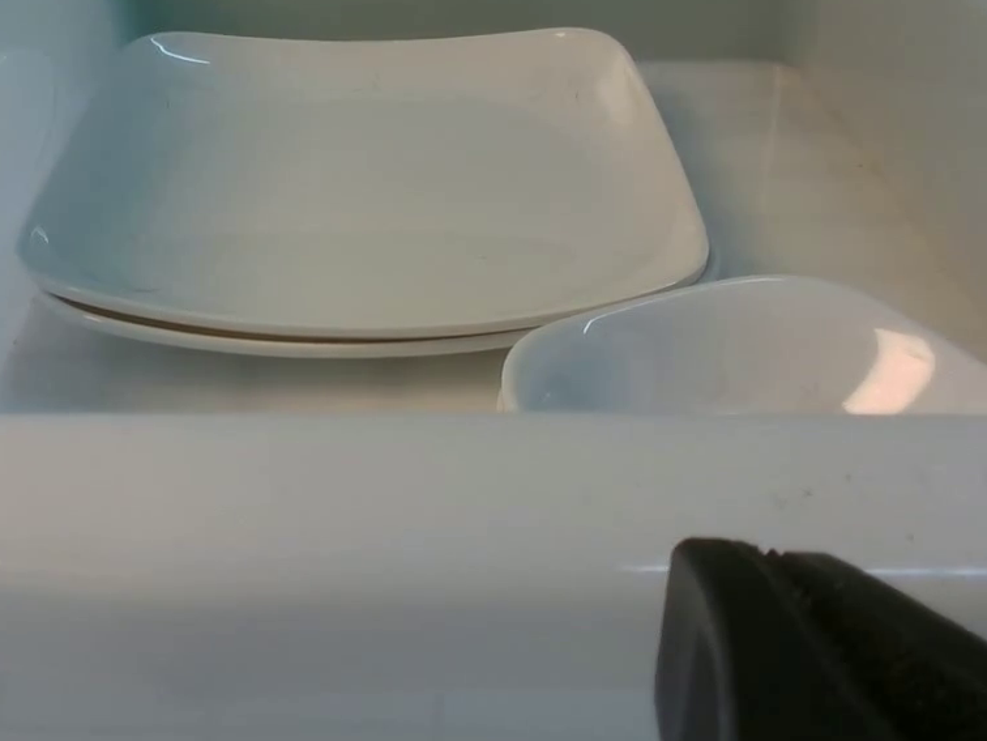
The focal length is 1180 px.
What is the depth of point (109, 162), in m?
0.475
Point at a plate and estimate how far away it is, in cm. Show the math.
Location: (363, 191)
Edge pixels: (43, 189), (688, 182)
Apparent size = sqrt((688 - 43)^2 + (189 - 182)^2) = 645 px
Physical size ≈ 24.1 cm
Depth = focal length * physical size / apparent size = 1180 * 24.1 / 645 = 44.1 cm
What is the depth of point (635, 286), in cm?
38.7
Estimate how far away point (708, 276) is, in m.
0.417
